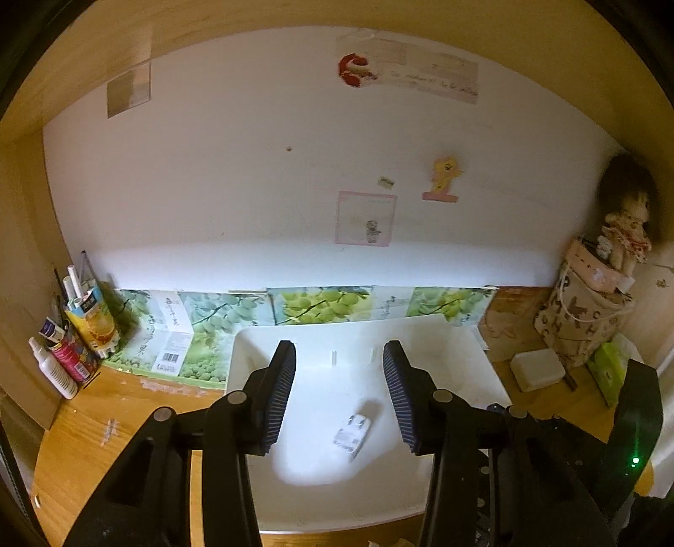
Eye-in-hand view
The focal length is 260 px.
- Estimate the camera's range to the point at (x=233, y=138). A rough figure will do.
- 9 inches
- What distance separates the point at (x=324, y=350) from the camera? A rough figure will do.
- 13 inches
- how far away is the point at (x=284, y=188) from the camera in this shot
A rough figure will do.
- 11 inches
